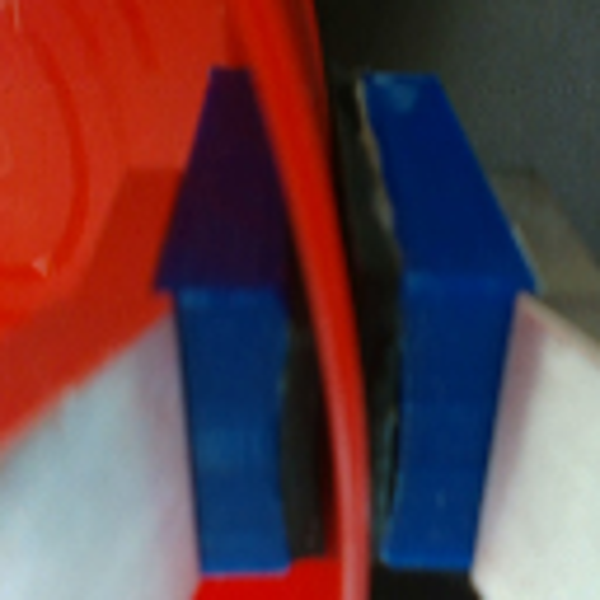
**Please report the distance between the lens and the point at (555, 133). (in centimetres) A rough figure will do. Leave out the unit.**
26

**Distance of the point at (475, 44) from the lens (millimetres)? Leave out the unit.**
257

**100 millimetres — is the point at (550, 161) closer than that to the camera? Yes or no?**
No.

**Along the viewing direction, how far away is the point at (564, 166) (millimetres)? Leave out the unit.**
262

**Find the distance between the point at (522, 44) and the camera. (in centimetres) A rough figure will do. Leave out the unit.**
25

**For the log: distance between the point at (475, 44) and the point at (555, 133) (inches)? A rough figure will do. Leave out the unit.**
2

